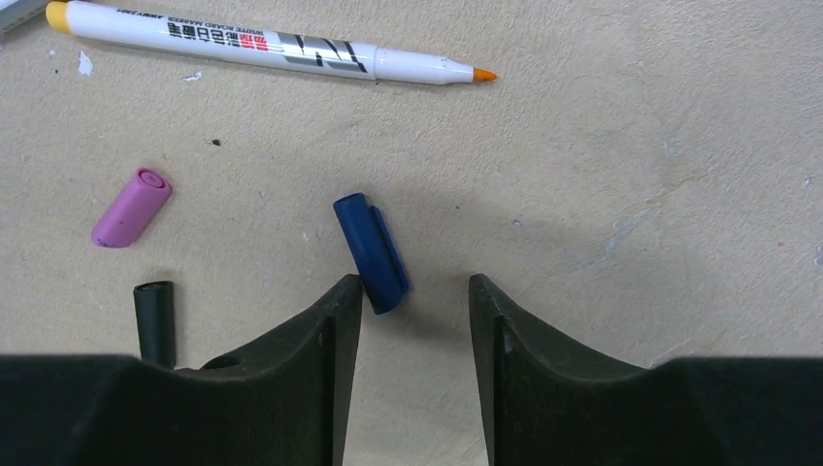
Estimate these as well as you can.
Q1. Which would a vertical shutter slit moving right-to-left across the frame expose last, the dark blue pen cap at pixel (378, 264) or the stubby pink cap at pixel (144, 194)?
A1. the stubby pink cap

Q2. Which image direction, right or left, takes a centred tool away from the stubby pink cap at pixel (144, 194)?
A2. right

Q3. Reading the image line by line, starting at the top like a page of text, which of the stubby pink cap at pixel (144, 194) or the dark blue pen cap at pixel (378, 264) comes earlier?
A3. the stubby pink cap

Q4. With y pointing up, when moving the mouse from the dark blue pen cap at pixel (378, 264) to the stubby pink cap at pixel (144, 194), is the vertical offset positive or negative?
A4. positive

